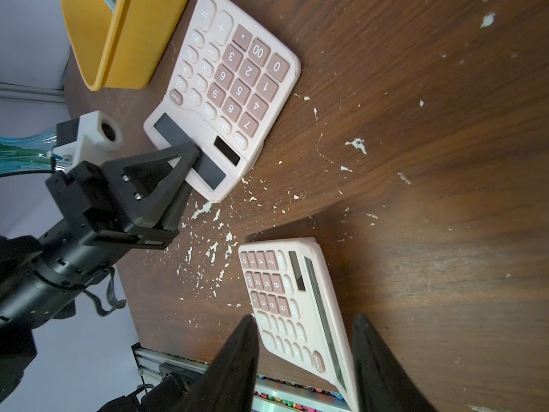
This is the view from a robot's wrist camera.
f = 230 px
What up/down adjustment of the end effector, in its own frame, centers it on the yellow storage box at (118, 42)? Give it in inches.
4.6 in up
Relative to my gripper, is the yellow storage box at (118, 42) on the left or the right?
left
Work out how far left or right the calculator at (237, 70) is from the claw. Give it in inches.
2.3 in to the left
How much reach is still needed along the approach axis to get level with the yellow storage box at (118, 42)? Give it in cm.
23.7 cm
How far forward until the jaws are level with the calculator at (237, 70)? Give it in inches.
6.7 in
